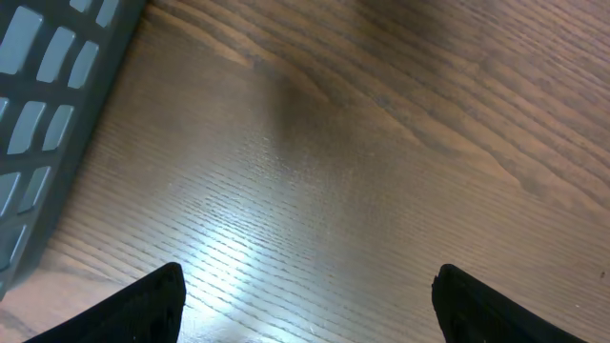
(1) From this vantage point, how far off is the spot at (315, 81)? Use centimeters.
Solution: 22.2cm
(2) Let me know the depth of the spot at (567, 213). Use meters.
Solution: 0.240m
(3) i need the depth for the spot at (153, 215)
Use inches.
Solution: 8.8in
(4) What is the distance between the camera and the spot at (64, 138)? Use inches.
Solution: 6.9in
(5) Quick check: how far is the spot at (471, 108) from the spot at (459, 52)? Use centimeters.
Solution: 4.1cm
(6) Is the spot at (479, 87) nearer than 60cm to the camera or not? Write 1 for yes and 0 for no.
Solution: 1
